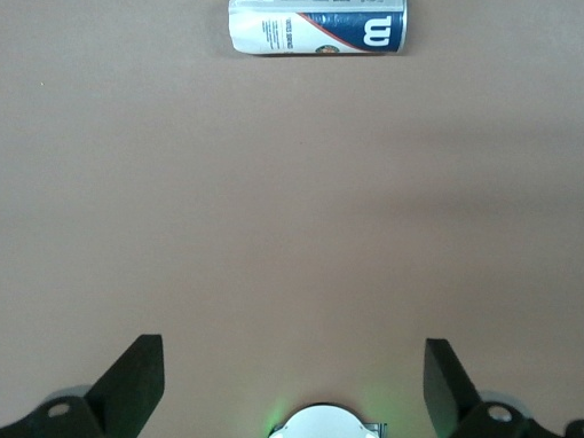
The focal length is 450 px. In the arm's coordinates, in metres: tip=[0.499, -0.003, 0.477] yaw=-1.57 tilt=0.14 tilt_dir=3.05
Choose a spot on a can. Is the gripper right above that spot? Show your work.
Can: at (269, 21)
Spot straight below the gripper: (319, 163)
Offset right in the image ≈ -0.053 m
Offset up in the image ≈ 0.181 m
Image right, in the arm's axes = (cos(yaw), sin(yaw)) = (cos(-1.57), sin(-1.57)) = (0.001, -1.000)
Image up, in the arm's axes = (-sin(yaw), cos(yaw)) = (1.000, 0.001)
Move = offset right × image right + offset up × image up = -0.053 × (0.001, -1.000) + 0.181 × (1.000, 0.001) = (0.181, 0.053) m
Goal = tip + move = (0.499, -0.003) + (0.181, 0.053) = (0.680, 0.050) m
Length of the move = √(0.181² + 0.053²) = 0.189 m
Lined up (within 0.02 m)? 0.189 ≥ 0.02, so no
